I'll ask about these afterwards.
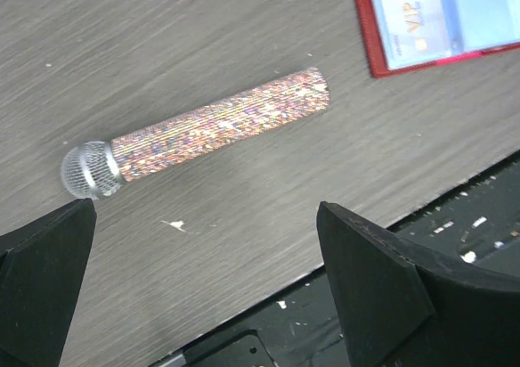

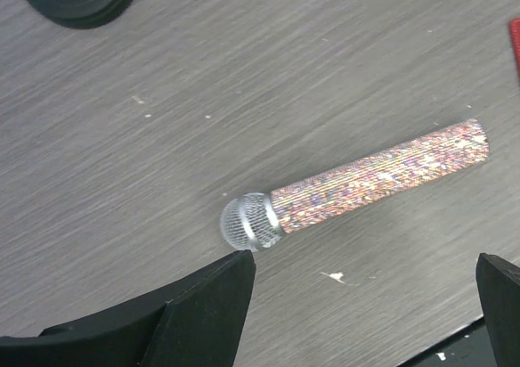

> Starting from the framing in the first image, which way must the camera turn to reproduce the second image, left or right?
Left
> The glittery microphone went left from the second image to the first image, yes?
Yes
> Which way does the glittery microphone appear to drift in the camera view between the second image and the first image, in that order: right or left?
Left
